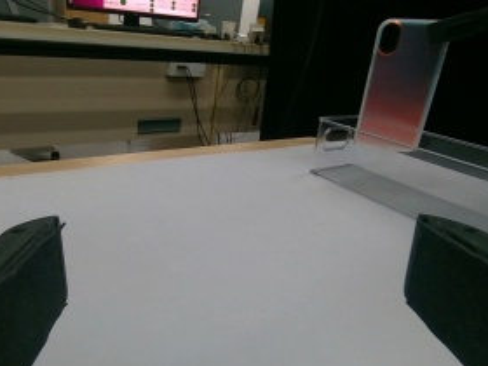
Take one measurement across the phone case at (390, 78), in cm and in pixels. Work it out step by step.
True size ≈ 7.0 cm
Endpoints: (368, 74), (432, 88)
Size in the image = √((432 - 368)² + (88 - 74)²) = 66 px
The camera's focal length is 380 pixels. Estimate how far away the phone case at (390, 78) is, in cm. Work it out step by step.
Depth = focal length · true size / size in the image = 380 · 7.0 / 66 = 40.3 cm
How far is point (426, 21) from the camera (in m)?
0.406
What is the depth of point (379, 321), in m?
0.244
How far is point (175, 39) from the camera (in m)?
1.368
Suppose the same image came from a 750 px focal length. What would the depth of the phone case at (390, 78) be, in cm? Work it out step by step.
Depth = focal length · true size / size in the image = 750 · 7.0 / 66 = 79.5 cm
